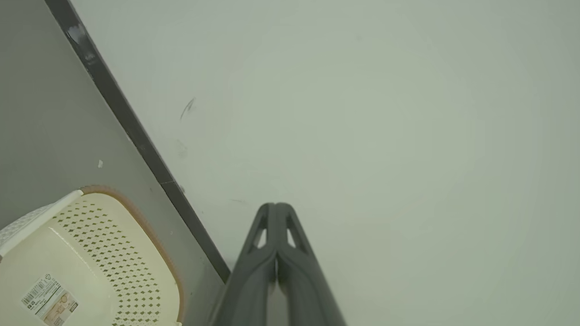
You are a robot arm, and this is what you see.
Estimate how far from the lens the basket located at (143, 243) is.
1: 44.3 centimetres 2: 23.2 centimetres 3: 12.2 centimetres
1
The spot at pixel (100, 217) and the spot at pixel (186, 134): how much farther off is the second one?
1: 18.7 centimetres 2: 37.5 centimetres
1
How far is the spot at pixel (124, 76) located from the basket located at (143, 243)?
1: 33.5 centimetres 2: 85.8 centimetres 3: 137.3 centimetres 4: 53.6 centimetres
1
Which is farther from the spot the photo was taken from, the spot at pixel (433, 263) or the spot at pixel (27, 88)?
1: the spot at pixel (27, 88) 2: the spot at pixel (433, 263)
2
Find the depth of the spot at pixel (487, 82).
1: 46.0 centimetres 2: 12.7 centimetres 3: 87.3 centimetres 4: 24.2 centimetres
1
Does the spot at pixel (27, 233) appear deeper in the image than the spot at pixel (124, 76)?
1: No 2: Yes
1
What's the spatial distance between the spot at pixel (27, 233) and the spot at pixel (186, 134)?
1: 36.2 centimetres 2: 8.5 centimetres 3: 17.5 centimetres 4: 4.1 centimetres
1
